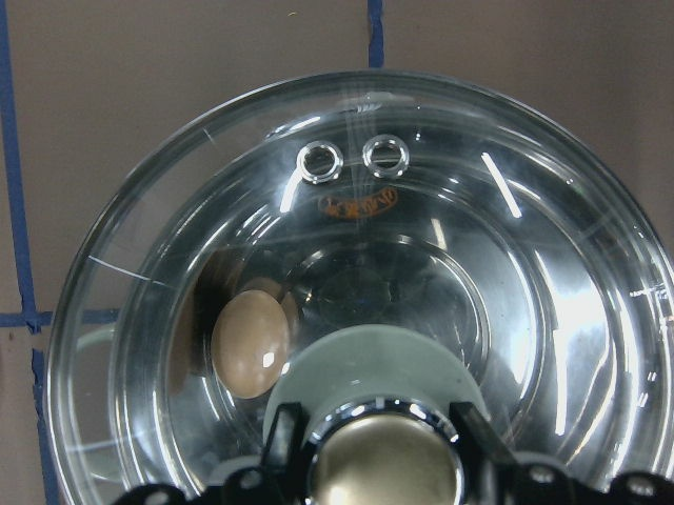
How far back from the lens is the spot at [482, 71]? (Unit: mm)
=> 320 mm
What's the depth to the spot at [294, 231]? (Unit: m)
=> 0.262 m
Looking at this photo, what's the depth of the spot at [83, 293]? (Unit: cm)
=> 18.6 cm
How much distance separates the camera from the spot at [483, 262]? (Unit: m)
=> 0.263 m
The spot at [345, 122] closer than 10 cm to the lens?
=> nope
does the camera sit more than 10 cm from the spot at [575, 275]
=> yep
